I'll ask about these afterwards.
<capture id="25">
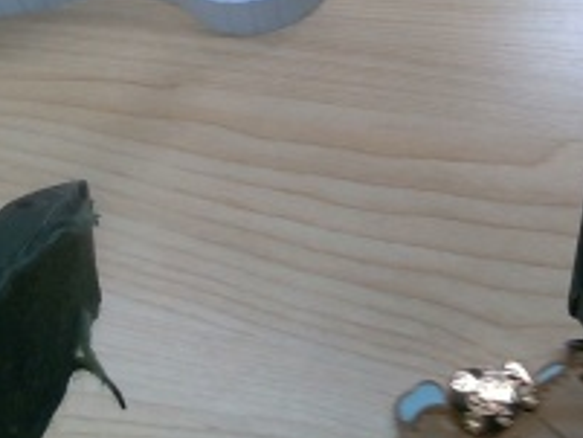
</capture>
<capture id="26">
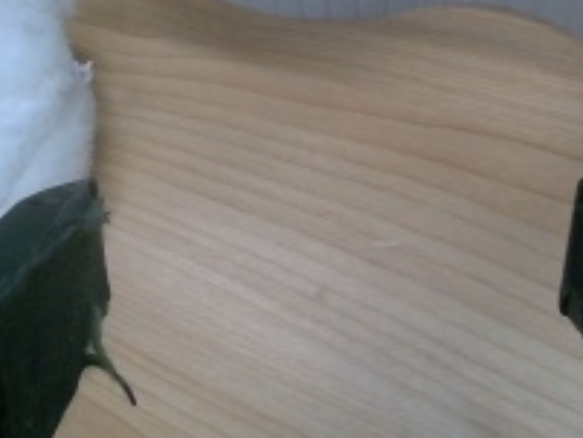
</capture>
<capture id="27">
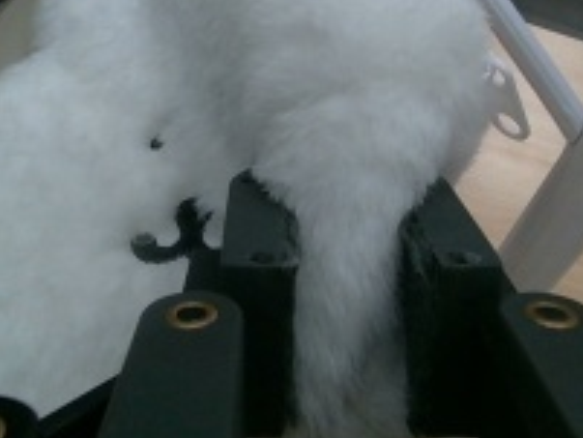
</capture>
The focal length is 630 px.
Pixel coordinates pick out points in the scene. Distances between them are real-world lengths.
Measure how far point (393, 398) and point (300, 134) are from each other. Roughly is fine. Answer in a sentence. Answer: The segment joining point (393, 398) and point (300, 134) has a length of 37 millimeters.
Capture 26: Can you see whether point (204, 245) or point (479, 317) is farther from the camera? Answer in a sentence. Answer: For point (204, 245) versus point (479, 317), the deeper object is point (204, 245).
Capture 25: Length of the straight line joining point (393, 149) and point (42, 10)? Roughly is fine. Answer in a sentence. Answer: As the crow flies, point (393, 149) to point (42, 10) is 174 millimeters.
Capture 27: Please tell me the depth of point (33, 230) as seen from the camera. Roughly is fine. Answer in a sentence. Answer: Point (33, 230) appears at a camera distance of 99 millimeters.
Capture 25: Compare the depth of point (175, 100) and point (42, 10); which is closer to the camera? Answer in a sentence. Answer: The nearer to the camera, of point (175, 100) and point (42, 10), is point (175, 100).
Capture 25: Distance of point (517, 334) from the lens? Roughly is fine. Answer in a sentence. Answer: The distance between the camera and point (517, 334) comes out to 157 millimeters.
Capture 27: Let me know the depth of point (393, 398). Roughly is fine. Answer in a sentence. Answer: Looking through the camera, point (393, 398) is about 83 millimeters away.
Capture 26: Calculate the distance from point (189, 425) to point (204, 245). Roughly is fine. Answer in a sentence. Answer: Measured point to point, point (189, 425) and point (204, 245) are 50 millimeters apart.
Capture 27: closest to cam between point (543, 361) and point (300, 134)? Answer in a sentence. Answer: Weighing point (543, 361) against point (300, 134) for camera distance, the nearer is point (543, 361).
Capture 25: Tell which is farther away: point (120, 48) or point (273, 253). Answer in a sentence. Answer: Of the two, point (120, 48) and point (273, 253), the farther is point (120, 48).
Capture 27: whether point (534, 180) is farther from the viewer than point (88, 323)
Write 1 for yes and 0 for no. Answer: 1
